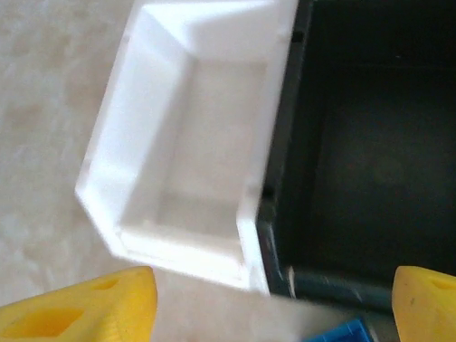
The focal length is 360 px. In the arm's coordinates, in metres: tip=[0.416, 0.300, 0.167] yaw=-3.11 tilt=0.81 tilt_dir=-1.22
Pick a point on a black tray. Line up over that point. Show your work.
Black tray: pixel (408, 156)
Going straight down, the gripper lands at: (337, 273)
Error right in the picture ≈ 0.047 m
Error up in the picture ≈ 0.074 m
Picture right, in the arm's axes = (cos(yaw), sin(yaw)) = (cos(-3.11), sin(-3.11)) = (-1.000, -0.032)
Picture up, in the arm's axes = (-sin(yaw), cos(yaw)) = (0.032, -1.000)
Move = error right · picture right + error up · picture up = 0.047 · (-1.000, -0.032) + 0.074 · (0.032, -1.000) = (-0.045, -0.076) m
New position = tip + move = (0.416, 0.300) + (-0.045, -0.076) = (0.371, 0.224) m
Distance to move = √((-0.045)² + (-0.076)²) = 0.088 m
Lined up before moving (within 0.02 m)? 0.088 ≥ 0.02, so no
